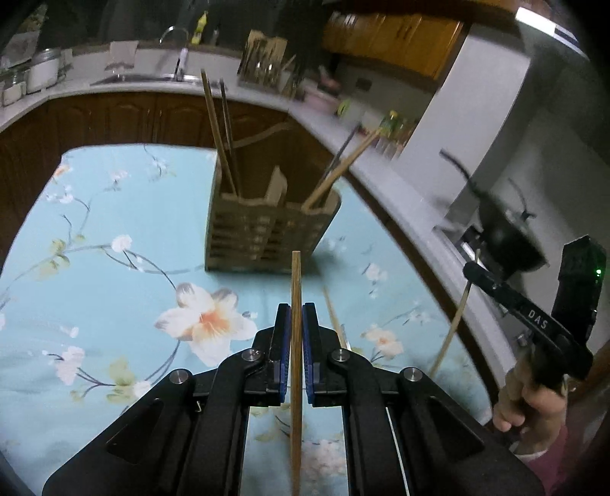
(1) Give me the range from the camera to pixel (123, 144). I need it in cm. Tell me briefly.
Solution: Maybe 92.4 cm.
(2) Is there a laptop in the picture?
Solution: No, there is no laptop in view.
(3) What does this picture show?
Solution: It shows a gripper holding a thin wooden stick above a flower-patterned table in a kitchen, with a basket-like holder of sticks further back.
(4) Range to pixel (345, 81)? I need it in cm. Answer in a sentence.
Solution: The camera is 148.8 cm from pixel (345, 81).
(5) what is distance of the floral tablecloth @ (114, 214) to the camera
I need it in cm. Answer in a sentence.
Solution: I'd estimate 28.8 cm.
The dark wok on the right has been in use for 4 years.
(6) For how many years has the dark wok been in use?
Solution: 4 years
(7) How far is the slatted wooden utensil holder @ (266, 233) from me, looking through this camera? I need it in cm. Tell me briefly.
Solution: Maybe 27.5 cm.
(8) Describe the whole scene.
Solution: In a kitchen, a black gripper holds a thin wooden stick over a table with a light blue floral covering, where a slatted holder contains several sticks. On the right, a hand grips another black device, with a dark wok behind it. Brown cabinets and a counter with a sink and assorted kitchen items run along the back.
